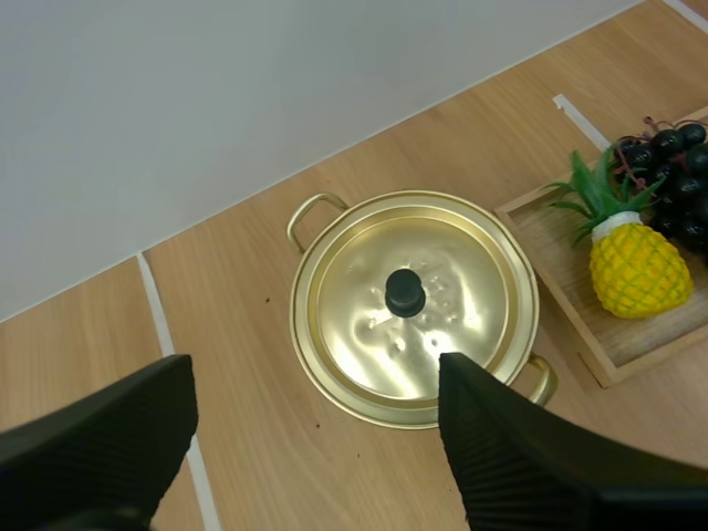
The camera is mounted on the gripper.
- camera range to the lid at pixel (454, 343): 27.6 cm
- the surface at (62, 34) distance to camera: 25.4 cm
- the surface at (269, 245) distance from viewpoint: 42.2 cm
- depth to the surface at (492, 288): 28.7 cm
- less depth (the surface at (382, 288) vs the surface at (497, 153)): The surface at (382, 288)
- the surface at (325, 389) depth: 28.2 cm
